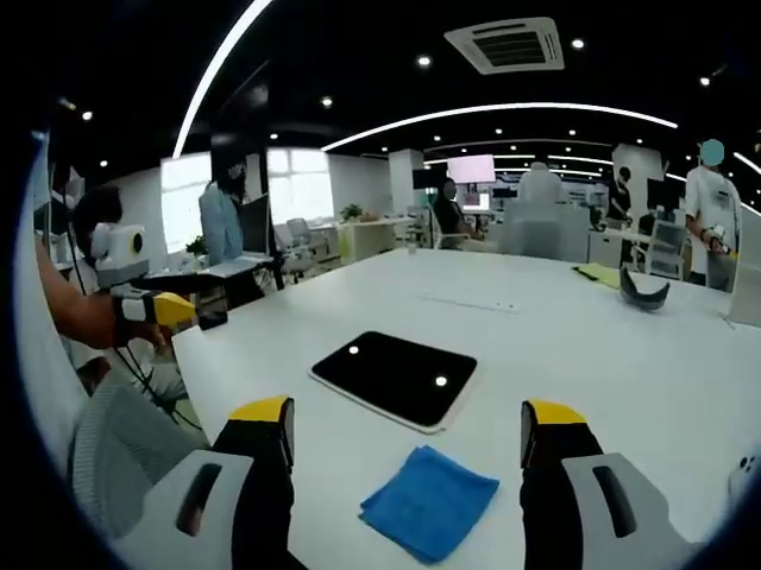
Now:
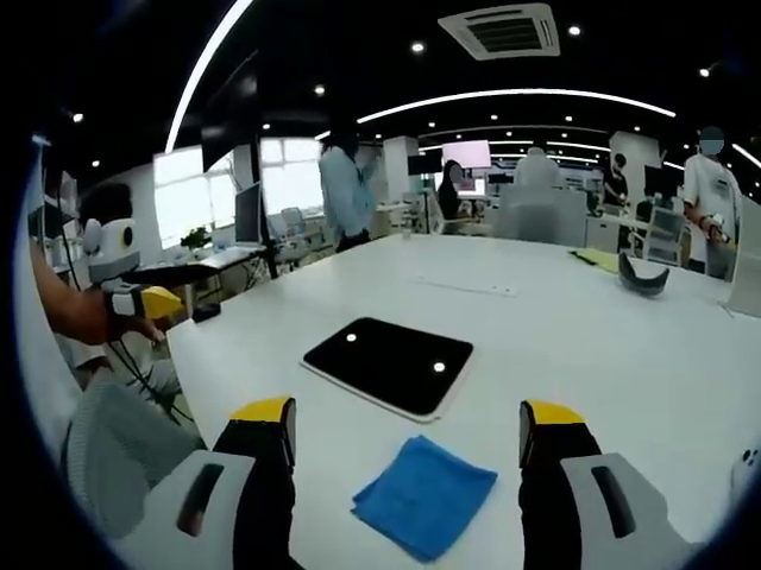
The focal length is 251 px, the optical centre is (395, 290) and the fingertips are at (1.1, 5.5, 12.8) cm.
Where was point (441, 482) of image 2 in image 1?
[446, 489]
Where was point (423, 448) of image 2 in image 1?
[429, 457]
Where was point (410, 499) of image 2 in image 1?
[417, 505]
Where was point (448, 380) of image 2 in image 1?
[453, 393]
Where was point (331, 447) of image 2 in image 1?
[338, 455]
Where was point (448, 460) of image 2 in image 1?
[453, 469]
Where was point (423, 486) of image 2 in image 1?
[428, 493]
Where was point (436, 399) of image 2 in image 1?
[441, 411]
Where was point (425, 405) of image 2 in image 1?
[430, 417]
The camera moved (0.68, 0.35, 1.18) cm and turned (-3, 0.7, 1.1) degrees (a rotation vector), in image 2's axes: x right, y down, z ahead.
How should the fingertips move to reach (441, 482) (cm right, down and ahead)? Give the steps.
In image 1: (446, 489)
Lens distortion: too large to triangulate
Depth: about 17.2 cm
Right of the camera: about 4.1 cm
Down from the camera: about 17.2 cm
Offset = (right, down, depth) - fingertips = (4.1, 17.2, 17.2) - (1.1, 5.5, 12.8) = (3.0, 11.7, 4.4) cm
Between the fingers? no
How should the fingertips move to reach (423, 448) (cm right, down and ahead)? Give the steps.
In image 1: (429, 457)
Lens distortion: too large to triangulate
Depth: about 20.6 cm
Right of the camera: about 2.8 cm
Down from the camera: about 15.2 cm
Offset = (right, down, depth) - fingertips = (2.8, 15.2, 20.6) - (1.1, 5.5, 12.8) = (1.7, 9.7, 7.8) cm
Between the fingers? no
